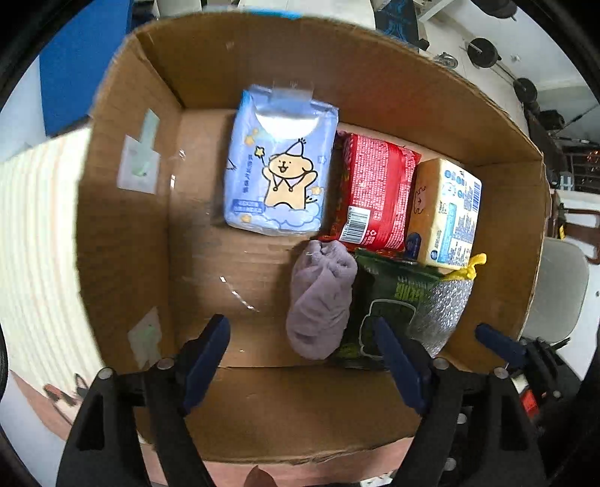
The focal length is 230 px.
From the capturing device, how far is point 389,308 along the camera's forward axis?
181mm

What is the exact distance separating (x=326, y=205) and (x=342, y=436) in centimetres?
18.9

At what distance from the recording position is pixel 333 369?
0.719 ft

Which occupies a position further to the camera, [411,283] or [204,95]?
[411,283]

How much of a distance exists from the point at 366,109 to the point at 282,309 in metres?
0.19

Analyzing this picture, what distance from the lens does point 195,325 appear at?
0.647 feet

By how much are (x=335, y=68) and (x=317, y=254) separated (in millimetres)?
126

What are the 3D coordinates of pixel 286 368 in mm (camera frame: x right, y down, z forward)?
(-15, 119, 217)

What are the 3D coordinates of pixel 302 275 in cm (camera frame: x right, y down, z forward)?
(0.1, 1.6, 16.6)

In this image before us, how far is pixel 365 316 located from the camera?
0.19 meters

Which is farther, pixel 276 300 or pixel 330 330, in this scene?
pixel 276 300

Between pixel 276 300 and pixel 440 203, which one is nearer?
pixel 440 203

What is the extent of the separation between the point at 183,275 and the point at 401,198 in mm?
200

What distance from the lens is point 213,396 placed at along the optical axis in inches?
6.29

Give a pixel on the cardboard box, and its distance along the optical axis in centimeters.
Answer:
(123, 232), 10.2 centimeters

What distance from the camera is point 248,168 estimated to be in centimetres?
14.5

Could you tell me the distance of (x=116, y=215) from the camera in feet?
0.30

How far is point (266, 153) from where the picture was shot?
14.6 centimetres
